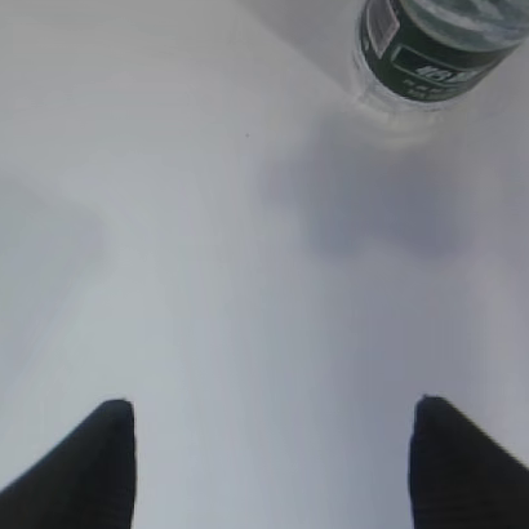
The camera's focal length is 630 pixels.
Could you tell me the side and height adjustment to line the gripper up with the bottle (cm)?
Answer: right: 5.2 / up: 6.9
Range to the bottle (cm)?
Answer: 20.9
